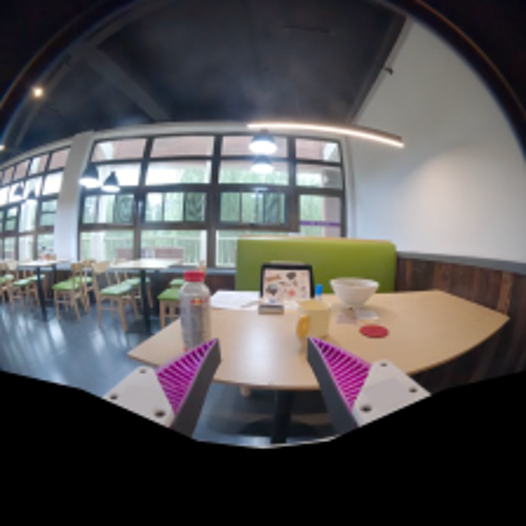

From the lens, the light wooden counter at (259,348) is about 0.449 meters away.
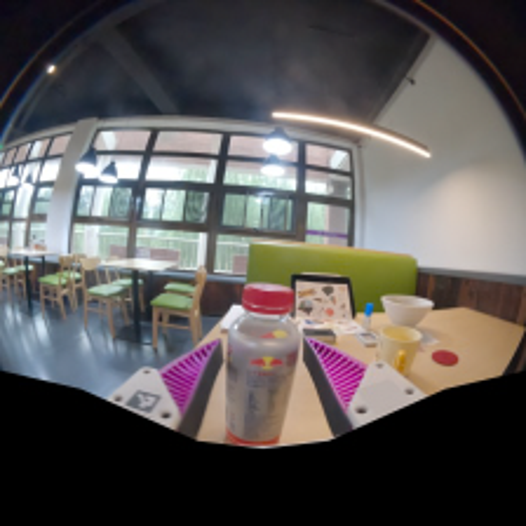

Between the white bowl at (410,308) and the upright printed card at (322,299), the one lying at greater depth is the upright printed card.
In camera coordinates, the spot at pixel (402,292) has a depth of 1.269 meters.
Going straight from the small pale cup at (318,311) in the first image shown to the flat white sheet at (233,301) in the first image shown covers 0.470 meters.
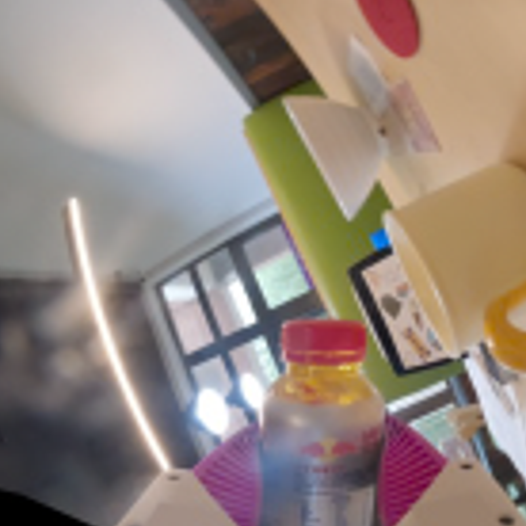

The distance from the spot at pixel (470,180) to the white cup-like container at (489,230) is 0.035 meters.
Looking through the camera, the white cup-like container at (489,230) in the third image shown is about 0.121 meters away.
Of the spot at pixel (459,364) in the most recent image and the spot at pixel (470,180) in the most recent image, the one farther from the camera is the spot at pixel (459,364) in the most recent image.
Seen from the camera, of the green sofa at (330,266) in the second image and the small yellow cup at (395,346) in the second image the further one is the green sofa.
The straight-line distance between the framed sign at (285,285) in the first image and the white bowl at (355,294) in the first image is 0.372 meters.
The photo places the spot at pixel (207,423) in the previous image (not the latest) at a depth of 0.192 meters.
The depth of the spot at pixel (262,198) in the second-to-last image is 3.140 meters.
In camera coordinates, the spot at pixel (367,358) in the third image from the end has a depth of 0.362 meters.
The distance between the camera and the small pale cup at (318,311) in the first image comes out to 0.476 meters.
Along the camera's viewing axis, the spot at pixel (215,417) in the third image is 2.005 meters out.
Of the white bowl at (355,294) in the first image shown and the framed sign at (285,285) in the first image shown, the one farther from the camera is the framed sign.
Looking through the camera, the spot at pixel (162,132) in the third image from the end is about 2.747 meters away.
